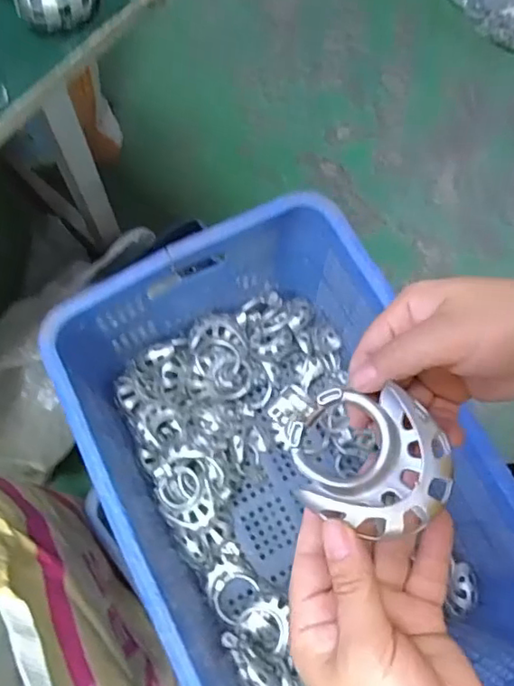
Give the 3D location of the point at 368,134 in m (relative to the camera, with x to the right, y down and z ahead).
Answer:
(0.242, -0.457, 1.263)

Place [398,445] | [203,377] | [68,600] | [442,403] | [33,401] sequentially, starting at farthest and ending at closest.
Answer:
[33,401]
[203,377]
[68,600]
[442,403]
[398,445]

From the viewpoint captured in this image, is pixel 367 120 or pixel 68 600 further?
pixel 367 120

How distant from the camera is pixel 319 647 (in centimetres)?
24.4

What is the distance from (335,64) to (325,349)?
34.98 inches

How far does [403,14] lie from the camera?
4.377 feet

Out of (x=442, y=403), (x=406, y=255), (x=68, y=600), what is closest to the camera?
(x=442, y=403)

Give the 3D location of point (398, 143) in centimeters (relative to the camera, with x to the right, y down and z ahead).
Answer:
(30.4, -43.0, 124.6)

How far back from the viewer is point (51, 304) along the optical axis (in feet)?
2.895

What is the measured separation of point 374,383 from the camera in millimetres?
288

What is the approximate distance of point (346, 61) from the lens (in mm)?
1353

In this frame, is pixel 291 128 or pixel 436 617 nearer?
pixel 436 617

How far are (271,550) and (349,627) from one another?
0.562 meters

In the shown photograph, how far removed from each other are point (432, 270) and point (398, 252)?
0.250 ft

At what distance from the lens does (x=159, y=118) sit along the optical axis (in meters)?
1.363

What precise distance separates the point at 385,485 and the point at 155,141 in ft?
4.184

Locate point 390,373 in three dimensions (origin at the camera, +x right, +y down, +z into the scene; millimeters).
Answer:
(66, 15, 282)

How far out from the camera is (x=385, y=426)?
0.287 m

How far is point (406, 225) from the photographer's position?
1.208 meters

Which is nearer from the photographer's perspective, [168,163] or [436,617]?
[436,617]

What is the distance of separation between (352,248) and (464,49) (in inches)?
37.75

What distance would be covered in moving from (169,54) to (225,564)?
113.1 cm

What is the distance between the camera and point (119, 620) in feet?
2.084
